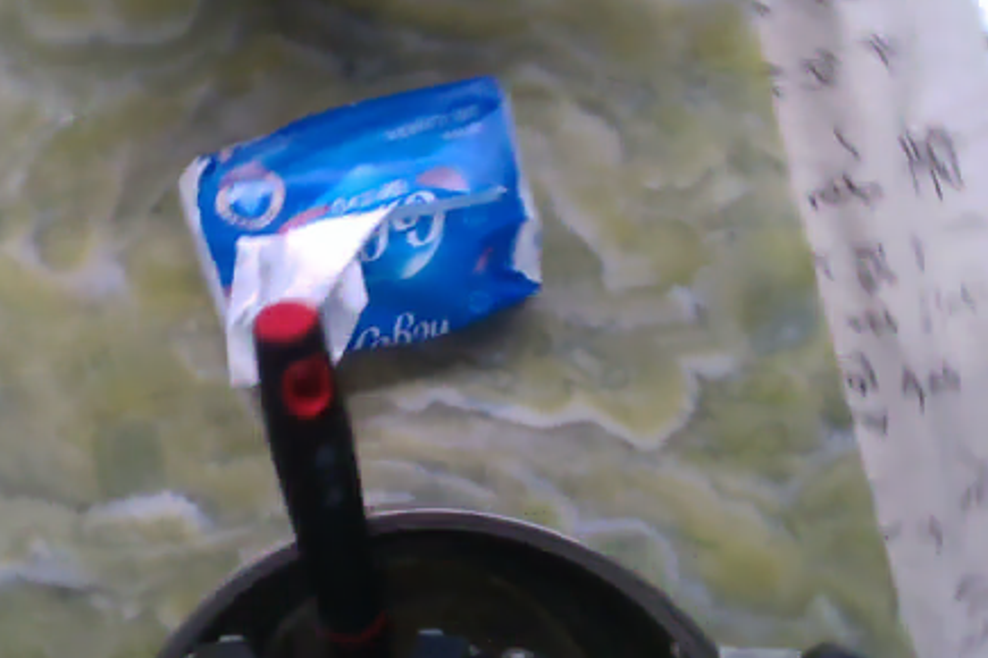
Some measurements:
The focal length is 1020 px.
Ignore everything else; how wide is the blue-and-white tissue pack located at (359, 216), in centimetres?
14.2 centimetres
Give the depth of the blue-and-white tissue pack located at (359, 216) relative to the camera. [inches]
17.2 inches
